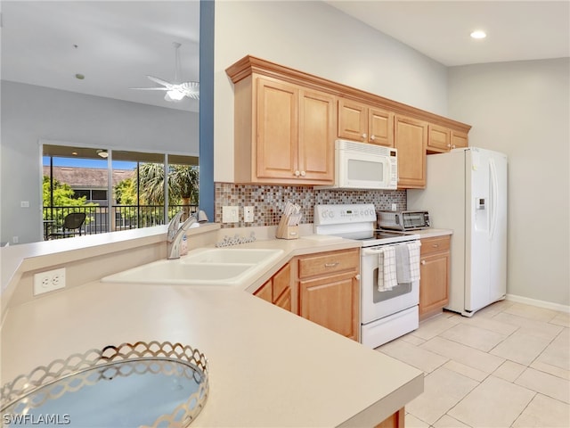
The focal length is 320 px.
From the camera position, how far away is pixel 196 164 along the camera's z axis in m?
7.95

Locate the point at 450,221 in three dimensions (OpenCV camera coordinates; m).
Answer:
(1.77, 0.08, 3.46)

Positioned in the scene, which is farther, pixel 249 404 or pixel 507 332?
pixel 507 332

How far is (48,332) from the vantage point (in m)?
0.84

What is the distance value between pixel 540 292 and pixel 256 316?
409 centimetres

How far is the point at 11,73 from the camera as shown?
5324mm

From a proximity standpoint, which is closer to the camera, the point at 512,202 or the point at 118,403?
the point at 118,403

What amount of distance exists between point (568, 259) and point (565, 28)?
2310mm

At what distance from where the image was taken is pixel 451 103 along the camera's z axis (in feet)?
14.4

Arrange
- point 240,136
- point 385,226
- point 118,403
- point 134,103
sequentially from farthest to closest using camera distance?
1. point 134,103
2. point 385,226
3. point 240,136
4. point 118,403

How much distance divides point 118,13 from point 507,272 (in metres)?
5.35

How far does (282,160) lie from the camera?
239cm

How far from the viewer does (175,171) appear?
24.7ft

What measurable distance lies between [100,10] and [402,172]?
364cm

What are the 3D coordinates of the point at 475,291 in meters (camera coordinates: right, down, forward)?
(1.97, 0.80, 3.34)

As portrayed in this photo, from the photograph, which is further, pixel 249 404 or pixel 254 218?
pixel 254 218

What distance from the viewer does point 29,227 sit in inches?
227

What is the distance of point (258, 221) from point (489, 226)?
8.44 ft

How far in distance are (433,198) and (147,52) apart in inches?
168

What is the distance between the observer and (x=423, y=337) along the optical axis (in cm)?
286

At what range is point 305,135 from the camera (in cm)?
250

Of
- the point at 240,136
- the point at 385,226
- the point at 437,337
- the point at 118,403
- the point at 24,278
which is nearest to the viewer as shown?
the point at 118,403

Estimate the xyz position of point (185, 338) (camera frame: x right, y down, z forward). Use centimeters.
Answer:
(-24, 30, 79)
